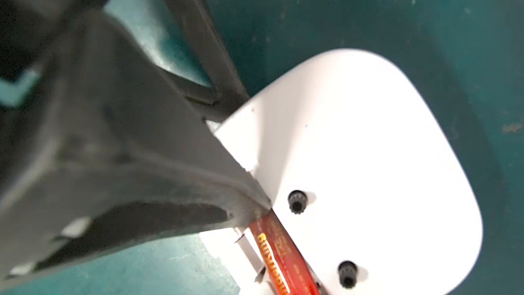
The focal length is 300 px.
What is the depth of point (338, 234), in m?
0.109
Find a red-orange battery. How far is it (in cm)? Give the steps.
Pixel: (292, 283)
Edges: (275, 292), (311, 275)
Span in pixels = √((311 - 275)² + (292 - 275)²) = 40 px
Real span ≈ 1.5 cm
Depth = focal length · real span / span in pixels = 300 · 1.5 / 40 = 11.2 cm
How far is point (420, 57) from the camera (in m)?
0.129
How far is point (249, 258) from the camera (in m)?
0.113
